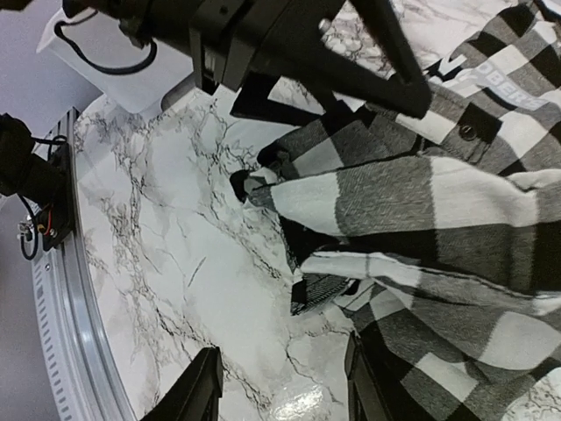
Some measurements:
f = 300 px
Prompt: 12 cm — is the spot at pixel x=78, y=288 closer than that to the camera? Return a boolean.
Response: False

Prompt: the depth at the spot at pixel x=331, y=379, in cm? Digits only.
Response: 17.4

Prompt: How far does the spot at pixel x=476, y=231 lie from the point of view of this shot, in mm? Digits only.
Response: 91

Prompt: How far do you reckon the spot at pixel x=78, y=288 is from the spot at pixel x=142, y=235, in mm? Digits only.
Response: 111

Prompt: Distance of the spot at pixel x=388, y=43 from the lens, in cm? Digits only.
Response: 10.8

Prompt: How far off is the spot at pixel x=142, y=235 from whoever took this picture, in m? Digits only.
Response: 0.279

